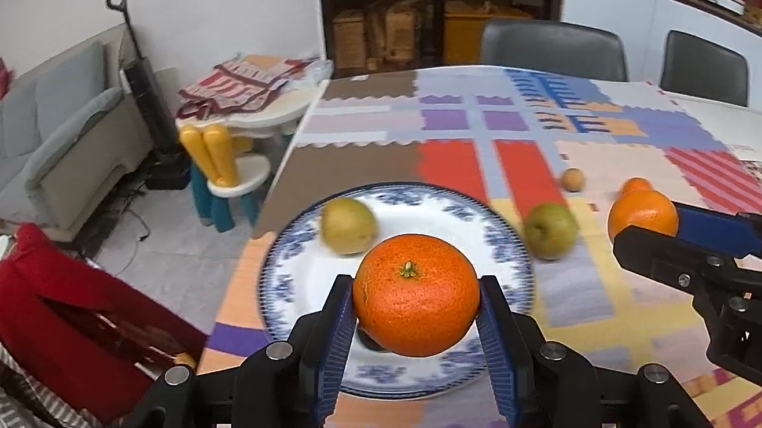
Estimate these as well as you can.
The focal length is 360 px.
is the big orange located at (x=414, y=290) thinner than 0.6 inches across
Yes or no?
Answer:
no
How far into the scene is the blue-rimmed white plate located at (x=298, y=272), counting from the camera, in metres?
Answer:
0.275 metres
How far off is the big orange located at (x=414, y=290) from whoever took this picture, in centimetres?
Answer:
9.9 centimetres
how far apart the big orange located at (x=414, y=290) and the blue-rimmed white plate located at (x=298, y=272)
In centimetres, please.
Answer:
20.4 centimetres
